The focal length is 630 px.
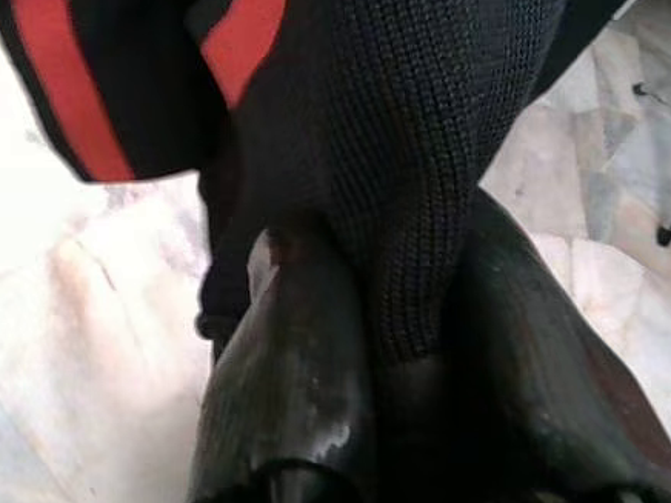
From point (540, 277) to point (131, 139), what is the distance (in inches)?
6.56

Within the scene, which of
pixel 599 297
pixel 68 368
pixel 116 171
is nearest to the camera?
pixel 116 171

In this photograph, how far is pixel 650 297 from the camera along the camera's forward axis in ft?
3.723

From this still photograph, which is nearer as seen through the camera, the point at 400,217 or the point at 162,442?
the point at 400,217

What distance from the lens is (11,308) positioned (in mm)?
781

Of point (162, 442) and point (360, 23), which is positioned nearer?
point (360, 23)

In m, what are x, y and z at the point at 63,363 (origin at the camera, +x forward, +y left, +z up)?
(0.776, 0.349, -0.144)

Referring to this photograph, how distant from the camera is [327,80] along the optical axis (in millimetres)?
68

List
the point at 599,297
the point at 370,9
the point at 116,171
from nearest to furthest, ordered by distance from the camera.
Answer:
1. the point at 370,9
2. the point at 116,171
3. the point at 599,297

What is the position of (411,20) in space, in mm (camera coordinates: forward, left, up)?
(63, -8, 23)

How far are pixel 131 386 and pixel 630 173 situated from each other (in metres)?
1.028

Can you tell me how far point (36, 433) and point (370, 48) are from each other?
802 mm

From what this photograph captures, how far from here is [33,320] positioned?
783mm

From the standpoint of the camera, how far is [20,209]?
2.756ft

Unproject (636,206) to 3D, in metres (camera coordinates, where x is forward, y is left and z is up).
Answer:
(1.236, -0.571, 0.087)

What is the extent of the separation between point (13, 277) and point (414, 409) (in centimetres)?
85.3

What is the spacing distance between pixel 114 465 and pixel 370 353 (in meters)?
0.777

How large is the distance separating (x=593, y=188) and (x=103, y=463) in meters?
0.985

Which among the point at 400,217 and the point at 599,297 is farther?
the point at 599,297

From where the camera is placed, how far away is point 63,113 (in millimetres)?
191

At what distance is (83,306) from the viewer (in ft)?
2.661

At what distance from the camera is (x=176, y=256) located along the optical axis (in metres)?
0.883

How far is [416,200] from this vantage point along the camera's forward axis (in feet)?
0.216
